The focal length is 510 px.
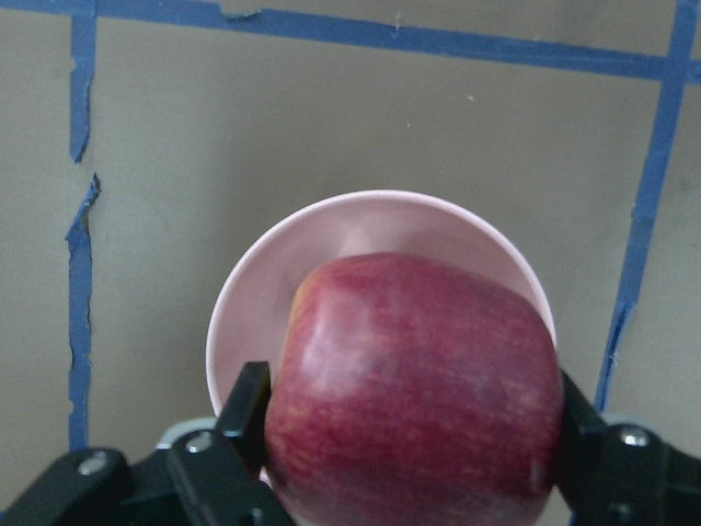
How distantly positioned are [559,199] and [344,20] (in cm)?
11.7

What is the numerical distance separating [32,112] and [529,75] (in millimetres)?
205

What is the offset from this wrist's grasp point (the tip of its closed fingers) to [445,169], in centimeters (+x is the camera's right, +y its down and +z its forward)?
(2.5, -7.8, 5.9)

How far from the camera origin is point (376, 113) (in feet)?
0.70

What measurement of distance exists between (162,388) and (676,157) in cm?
24.9

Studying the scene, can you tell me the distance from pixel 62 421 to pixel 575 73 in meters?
0.27

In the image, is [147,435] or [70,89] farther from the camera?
[147,435]

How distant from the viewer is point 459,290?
0.13 m

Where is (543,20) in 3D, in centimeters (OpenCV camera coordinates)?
(7.5, -9.8, 20.7)

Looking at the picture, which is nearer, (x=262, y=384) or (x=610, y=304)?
(x=262, y=384)

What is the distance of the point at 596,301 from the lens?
0.23 metres

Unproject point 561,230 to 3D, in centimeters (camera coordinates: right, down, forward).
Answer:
(8.8, -1.3, 22.4)

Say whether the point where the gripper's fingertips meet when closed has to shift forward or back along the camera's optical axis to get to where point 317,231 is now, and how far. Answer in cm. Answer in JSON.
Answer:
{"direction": "forward", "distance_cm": 5.0}

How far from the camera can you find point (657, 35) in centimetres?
20.9

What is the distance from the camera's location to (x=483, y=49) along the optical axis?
0.685 feet

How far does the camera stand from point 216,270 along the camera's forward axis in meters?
0.22

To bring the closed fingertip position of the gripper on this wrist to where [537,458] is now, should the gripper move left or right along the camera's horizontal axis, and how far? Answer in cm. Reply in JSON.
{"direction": "right", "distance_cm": 2.9}

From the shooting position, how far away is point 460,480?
111 mm

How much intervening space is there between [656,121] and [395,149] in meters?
0.11

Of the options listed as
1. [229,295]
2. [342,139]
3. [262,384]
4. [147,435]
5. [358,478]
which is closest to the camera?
[358,478]

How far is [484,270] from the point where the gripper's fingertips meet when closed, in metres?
0.08

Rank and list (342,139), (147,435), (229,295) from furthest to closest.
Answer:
(147,435) > (342,139) > (229,295)

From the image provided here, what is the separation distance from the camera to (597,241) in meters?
0.23

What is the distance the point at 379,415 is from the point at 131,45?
0.18 meters

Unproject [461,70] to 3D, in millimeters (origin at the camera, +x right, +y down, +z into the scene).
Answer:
(42, -78, 210)

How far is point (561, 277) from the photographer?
22.8 cm

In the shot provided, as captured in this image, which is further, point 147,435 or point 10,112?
point 147,435
